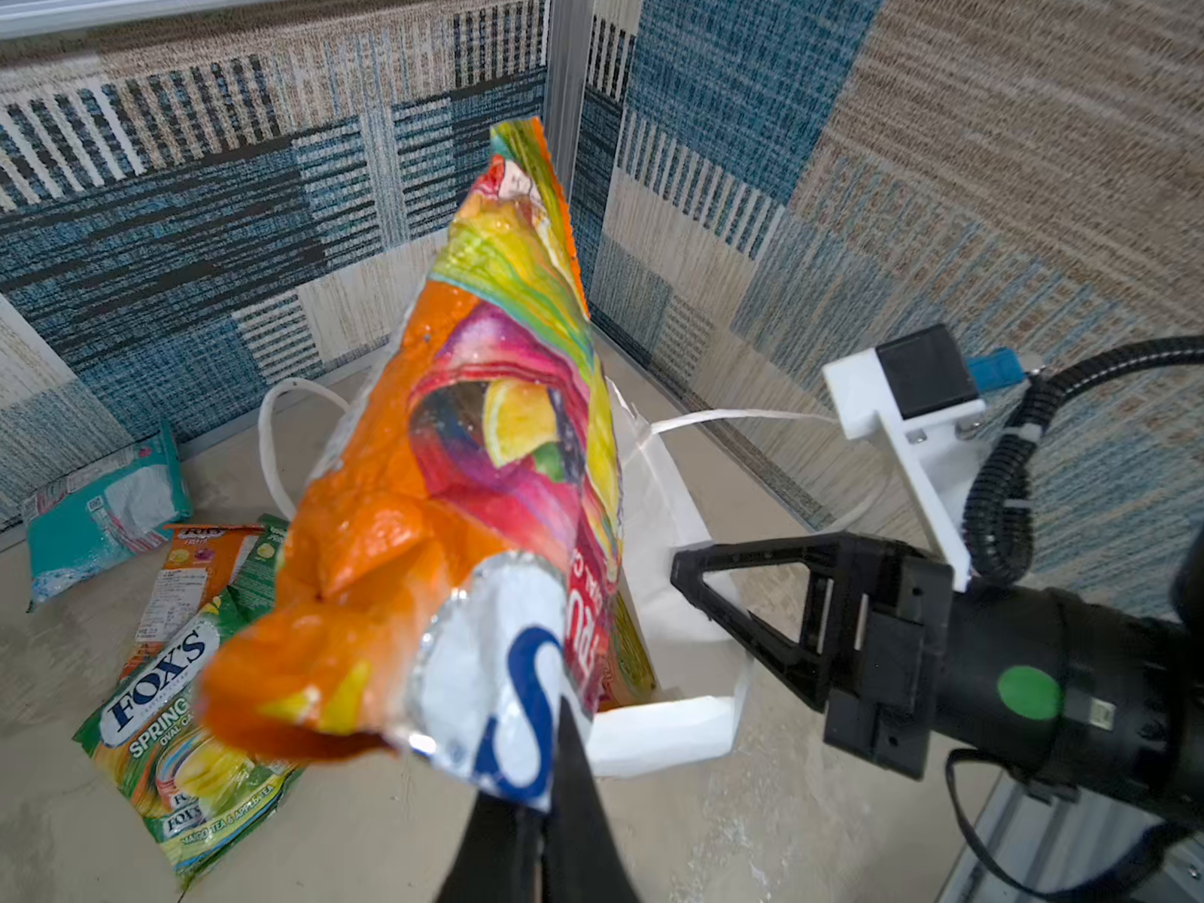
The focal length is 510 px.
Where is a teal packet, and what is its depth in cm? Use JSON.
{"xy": [95, 518], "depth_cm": 46.5}
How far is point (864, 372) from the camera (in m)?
0.215
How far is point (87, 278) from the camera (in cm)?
42.8
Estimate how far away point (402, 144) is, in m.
0.540
